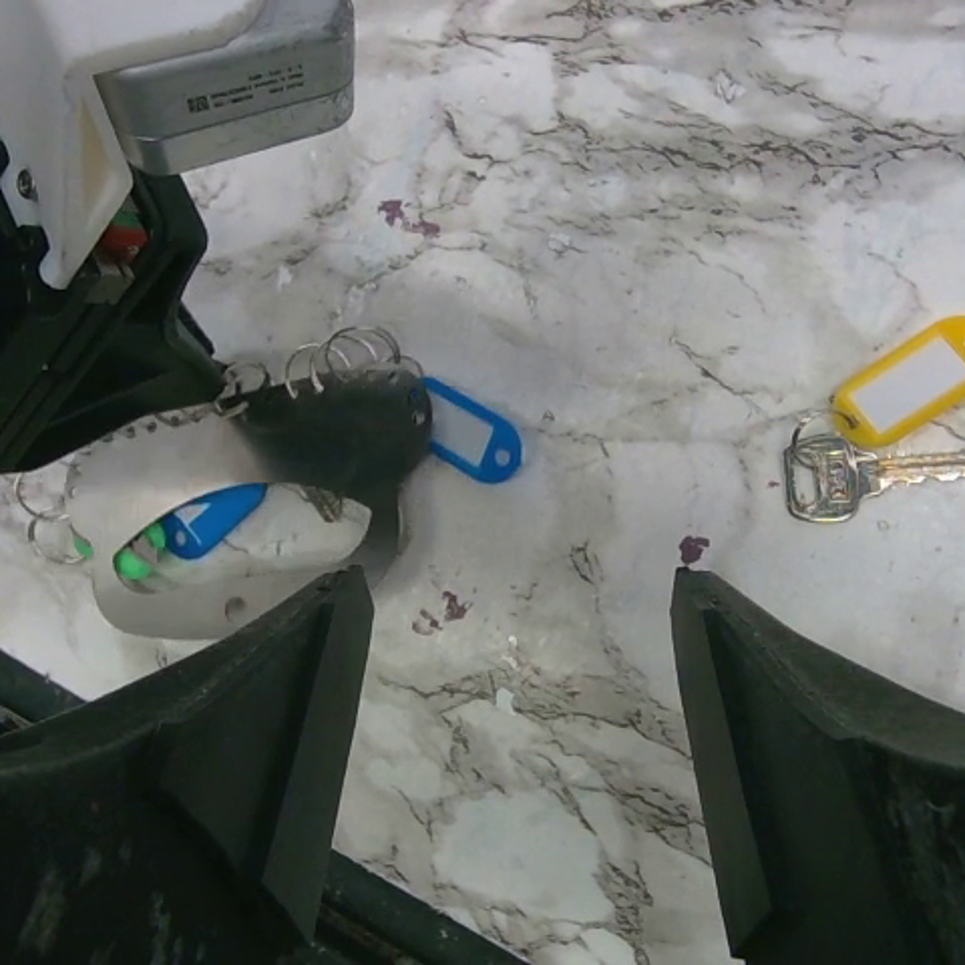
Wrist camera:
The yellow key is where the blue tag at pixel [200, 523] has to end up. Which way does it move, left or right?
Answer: right
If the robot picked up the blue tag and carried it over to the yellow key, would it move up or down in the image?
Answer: up
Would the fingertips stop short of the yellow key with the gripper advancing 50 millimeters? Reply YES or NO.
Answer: YES
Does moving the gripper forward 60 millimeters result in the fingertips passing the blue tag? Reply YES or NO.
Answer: NO
